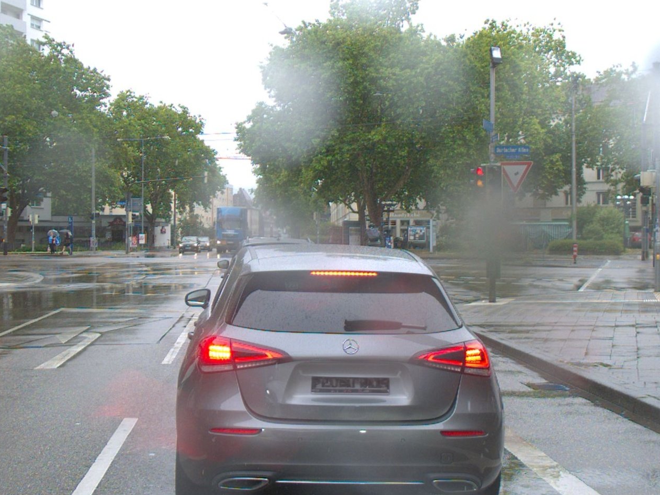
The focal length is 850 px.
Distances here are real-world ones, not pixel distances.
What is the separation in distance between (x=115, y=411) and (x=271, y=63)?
2423 inches

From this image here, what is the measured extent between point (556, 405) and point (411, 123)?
56641 mm

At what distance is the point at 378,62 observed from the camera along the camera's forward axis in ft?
202

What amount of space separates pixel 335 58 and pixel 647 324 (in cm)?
5038

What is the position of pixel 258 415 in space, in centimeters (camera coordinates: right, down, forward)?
(-36, 79, 420)

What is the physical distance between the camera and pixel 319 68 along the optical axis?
62.1 meters

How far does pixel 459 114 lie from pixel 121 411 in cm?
5927

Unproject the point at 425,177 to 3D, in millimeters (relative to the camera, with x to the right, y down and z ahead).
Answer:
(8201, -5806, 74023)

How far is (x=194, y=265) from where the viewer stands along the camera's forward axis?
4.21 metres

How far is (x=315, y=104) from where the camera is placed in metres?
63.9

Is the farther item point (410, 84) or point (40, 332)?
point (410, 84)

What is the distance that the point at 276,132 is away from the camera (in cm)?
6633

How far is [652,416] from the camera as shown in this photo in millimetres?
7649

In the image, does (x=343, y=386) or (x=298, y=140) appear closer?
(x=343, y=386)

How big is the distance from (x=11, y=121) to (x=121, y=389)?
236ft

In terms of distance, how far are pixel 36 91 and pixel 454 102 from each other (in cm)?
3977

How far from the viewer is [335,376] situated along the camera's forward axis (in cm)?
422

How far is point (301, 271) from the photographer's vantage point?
13.9ft

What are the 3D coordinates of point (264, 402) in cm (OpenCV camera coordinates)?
(-32, 72, 414)

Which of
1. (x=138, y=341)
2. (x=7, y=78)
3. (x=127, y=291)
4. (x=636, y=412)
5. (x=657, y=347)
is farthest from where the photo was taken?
(x=7, y=78)

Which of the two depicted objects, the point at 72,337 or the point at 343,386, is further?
the point at 72,337

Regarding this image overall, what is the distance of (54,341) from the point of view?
12.5 m

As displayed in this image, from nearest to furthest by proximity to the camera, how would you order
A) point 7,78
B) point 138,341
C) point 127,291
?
point 138,341 → point 127,291 → point 7,78
